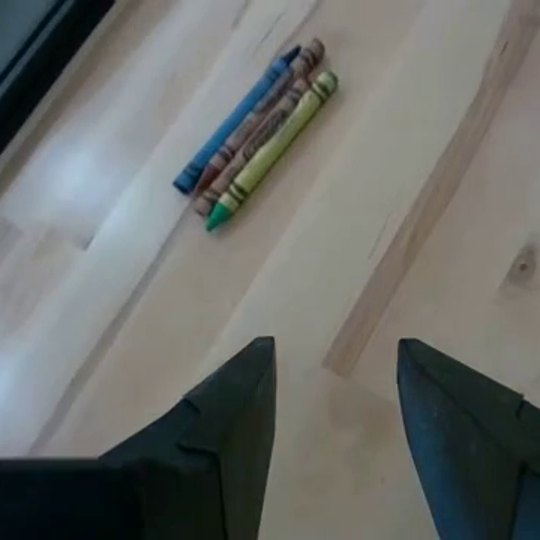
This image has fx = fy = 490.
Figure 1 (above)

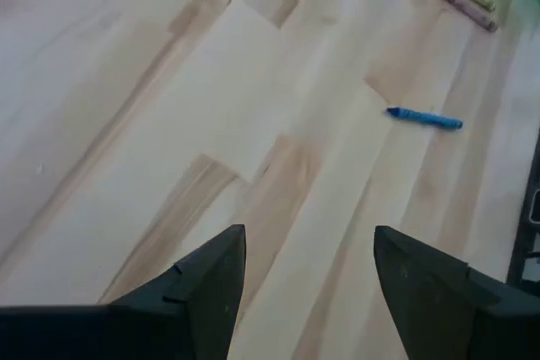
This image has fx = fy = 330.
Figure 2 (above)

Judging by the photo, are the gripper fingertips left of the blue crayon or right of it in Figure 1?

right

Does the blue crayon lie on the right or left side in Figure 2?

right

